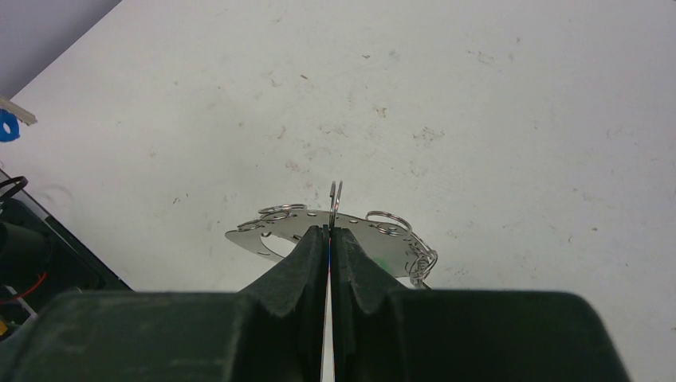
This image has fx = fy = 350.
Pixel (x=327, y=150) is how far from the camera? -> 43.5 cm
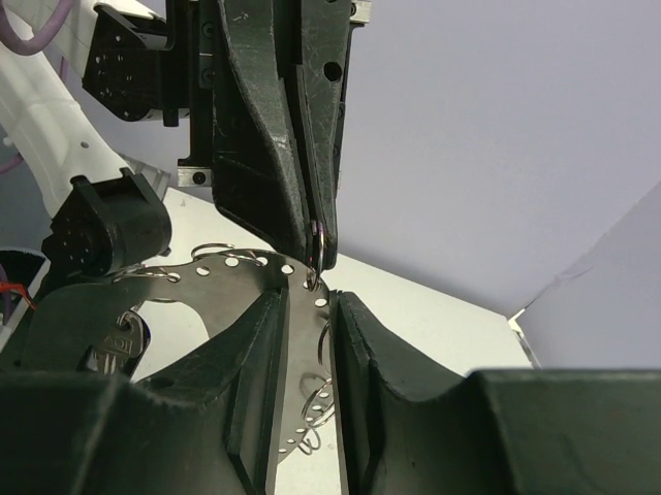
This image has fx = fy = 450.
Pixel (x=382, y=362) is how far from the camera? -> 8.6 cm
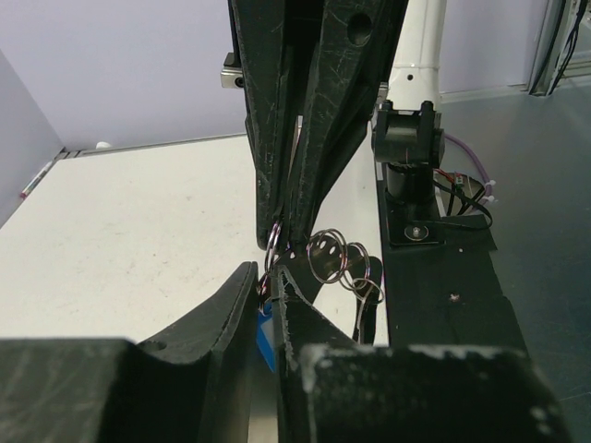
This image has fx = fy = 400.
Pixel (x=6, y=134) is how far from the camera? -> 81.4 cm
